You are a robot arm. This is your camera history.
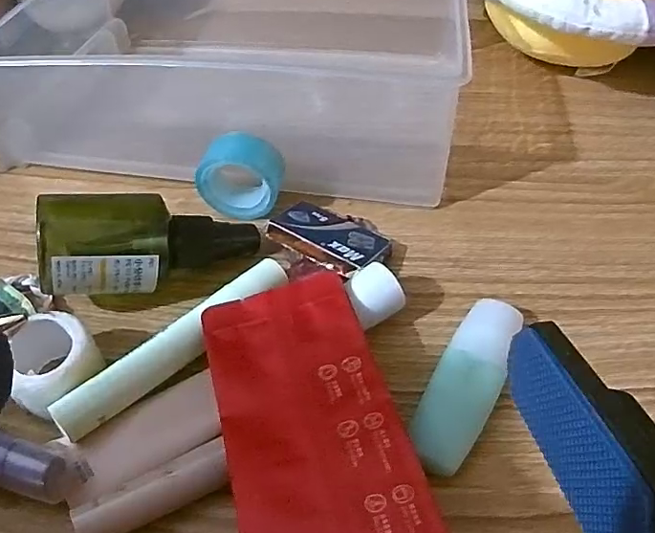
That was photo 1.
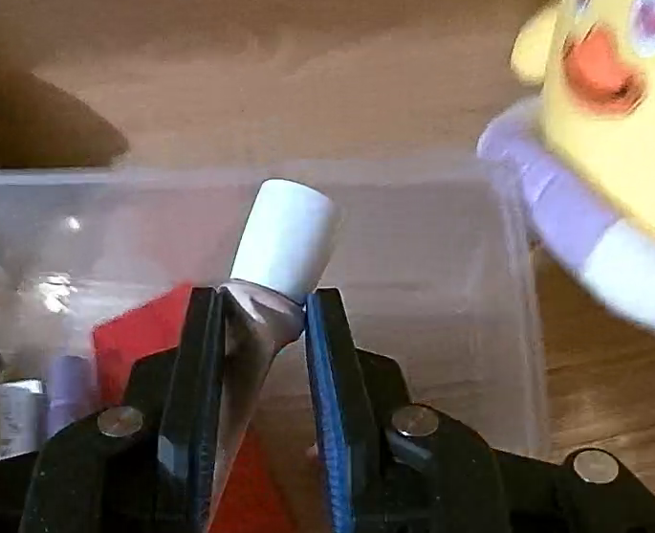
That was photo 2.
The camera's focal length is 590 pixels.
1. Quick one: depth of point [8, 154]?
327mm
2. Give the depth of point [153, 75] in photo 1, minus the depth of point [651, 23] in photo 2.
91mm
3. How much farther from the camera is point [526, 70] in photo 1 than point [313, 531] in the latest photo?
170mm
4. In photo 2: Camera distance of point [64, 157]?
330mm
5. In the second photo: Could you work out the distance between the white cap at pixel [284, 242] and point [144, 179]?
107mm
